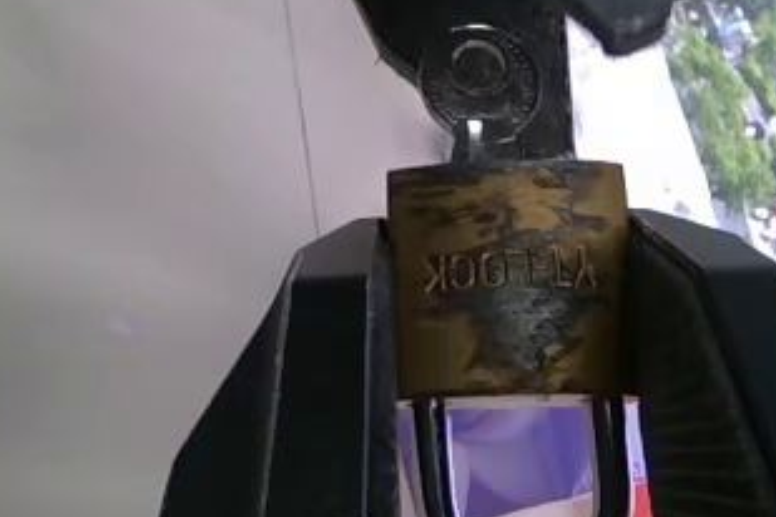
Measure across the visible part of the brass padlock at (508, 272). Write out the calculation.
Actual size ≈ 2.2 cm
Edge pixels: (508, 161), (508, 395)
Size in pixels = 395 − 161 = 234 px
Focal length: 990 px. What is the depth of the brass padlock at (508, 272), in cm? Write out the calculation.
Distance from the camera = focal length × actual size / size in pixels = 990 × 2.2 / 234 = 9.3 cm
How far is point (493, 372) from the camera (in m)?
0.093
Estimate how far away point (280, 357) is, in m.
0.073
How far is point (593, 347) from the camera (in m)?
0.093
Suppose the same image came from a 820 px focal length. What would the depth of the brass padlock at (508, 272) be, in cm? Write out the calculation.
Distance from the camera = focal length × actual size / size in pixels = 820 × 2.2 / 234 = 7.7 cm
